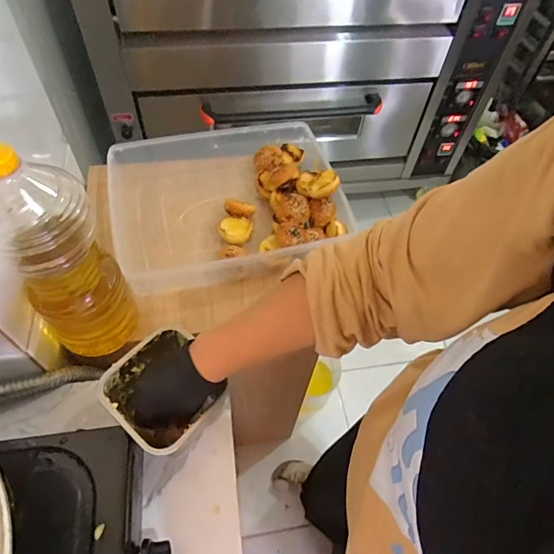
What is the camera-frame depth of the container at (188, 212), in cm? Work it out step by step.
Edge pixels: (107, 166), (329, 166)
Real span across the line of sight ≈ 37.4 cm
Span in pixels = 329 − 107 = 222 px
Focal length ≈ 420 px
Distance = focal length × real span ÷ span in pixels = 420 × 37.4 ÷ 222 = 70.8 cm
